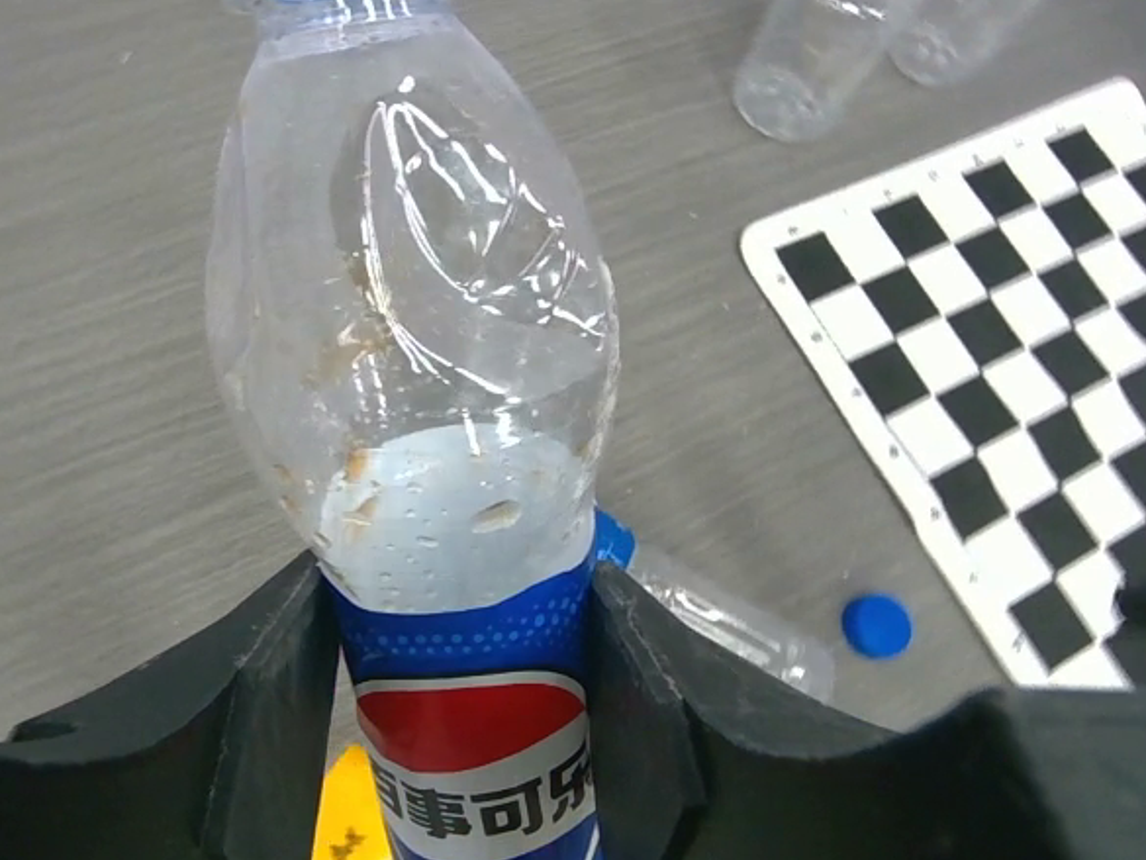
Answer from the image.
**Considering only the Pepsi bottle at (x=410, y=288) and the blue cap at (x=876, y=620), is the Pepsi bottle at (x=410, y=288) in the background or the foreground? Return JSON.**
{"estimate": "the foreground"}

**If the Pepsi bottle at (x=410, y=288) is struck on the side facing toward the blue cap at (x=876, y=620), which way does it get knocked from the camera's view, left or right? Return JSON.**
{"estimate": "left"}

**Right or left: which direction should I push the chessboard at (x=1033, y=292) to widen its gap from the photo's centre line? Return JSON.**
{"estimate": "right"}

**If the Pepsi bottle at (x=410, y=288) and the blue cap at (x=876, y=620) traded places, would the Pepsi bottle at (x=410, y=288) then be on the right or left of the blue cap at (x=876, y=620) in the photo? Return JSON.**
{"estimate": "right"}

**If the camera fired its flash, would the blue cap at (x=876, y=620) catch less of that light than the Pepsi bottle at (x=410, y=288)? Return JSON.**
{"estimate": "yes"}

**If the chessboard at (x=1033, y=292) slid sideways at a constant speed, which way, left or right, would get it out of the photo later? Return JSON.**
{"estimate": "left"}

